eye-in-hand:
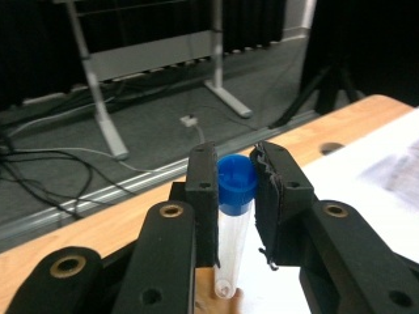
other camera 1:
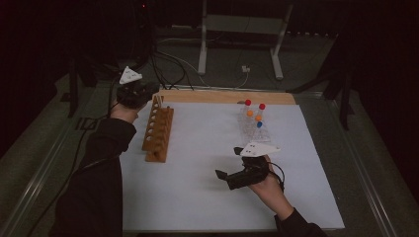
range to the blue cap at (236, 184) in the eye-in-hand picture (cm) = 9.2
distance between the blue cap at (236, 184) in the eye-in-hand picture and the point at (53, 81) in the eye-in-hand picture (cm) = 207.7
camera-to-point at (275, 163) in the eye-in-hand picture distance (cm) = 8.6
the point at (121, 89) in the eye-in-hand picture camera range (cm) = 186.8
